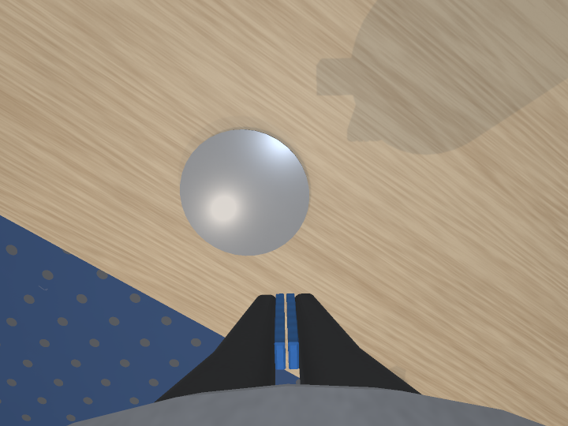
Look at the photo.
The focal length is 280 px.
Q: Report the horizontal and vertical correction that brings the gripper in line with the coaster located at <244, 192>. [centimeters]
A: Approximately 2.5 centimeters to the left and 1.1 centimeters up.
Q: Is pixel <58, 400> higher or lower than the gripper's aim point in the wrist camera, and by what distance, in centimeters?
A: Should be 18.4 centimeters down.
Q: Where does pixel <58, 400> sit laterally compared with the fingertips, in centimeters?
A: 20.4 centimeters to the left, approximately.
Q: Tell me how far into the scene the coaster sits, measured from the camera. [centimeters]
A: Depth: 18.8 centimeters.
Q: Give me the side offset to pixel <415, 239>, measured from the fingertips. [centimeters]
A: Roughly 9.4 centimeters to the right for pixel <415, 239>.
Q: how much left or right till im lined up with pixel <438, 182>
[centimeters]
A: 10.3 centimeters to the right, more or less.
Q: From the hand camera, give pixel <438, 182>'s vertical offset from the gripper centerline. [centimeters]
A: Target offset 1.8 centimeters up.
